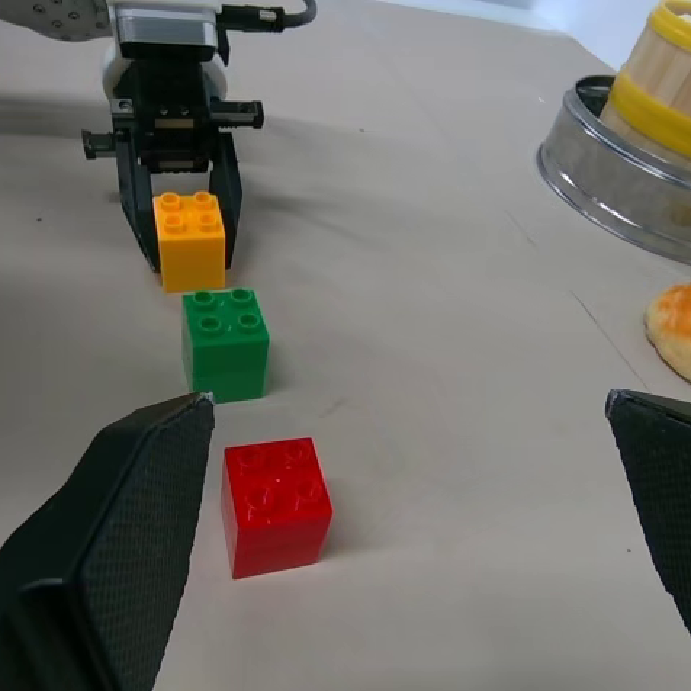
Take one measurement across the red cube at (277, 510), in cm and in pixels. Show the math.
Real span ≈ 4.5 cm
Endpoints: (269, 441), (285, 570)
Span in pixels = √((285 − 269)² + (570 − 441)²) = 130 px
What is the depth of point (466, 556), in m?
0.219
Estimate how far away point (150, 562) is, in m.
0.070
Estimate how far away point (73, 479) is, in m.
0.068
